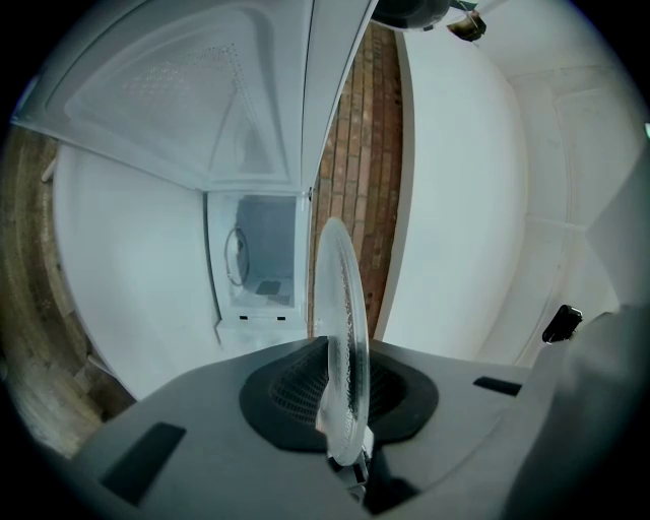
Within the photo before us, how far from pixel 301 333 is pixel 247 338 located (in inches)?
5.53

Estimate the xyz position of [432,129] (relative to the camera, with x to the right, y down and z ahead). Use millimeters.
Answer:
(480, -590, 496)

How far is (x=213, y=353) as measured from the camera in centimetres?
34.3

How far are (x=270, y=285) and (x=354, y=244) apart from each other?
41.8 cm

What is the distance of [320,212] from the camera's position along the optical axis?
0.65 m

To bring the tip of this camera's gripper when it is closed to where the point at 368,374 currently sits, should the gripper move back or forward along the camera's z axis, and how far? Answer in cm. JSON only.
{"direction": "back", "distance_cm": 3.2}

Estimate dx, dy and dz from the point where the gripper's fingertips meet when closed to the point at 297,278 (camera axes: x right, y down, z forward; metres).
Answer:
(-0.077, -0.005, 0.235)

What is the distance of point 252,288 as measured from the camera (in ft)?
1.46

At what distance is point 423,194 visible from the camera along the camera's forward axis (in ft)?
1.85

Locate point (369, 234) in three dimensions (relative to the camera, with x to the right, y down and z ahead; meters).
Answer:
(0.199, -0.114, 0.711)

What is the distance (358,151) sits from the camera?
60.9 centimetres

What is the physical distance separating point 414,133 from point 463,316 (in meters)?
1.18

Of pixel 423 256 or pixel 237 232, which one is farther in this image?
pixel 423 256

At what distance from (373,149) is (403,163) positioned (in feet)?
0.51

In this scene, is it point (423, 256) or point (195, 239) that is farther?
point (423, 256)

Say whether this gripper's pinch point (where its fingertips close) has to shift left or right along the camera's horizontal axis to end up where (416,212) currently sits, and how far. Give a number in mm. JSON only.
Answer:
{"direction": "right", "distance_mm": 368}

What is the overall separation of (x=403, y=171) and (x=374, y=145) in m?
0.18

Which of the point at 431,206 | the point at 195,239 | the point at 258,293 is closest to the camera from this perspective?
the point at 195,239

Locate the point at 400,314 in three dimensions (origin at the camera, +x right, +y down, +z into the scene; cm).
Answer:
(36.5, 28.2, 69.6)

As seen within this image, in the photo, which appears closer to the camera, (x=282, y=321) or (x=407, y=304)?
(x=282, y=321)

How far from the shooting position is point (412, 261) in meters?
0.63

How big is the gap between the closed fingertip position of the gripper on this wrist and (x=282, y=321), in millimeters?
305

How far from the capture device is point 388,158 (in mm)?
639

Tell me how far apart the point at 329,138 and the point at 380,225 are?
18.33 inches

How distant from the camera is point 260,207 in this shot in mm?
495

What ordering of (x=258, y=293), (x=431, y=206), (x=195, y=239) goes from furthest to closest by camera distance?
(x=431, y=206) → (x=258, y=293) → (x=195, y=239)

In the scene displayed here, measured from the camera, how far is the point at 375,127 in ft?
1.93
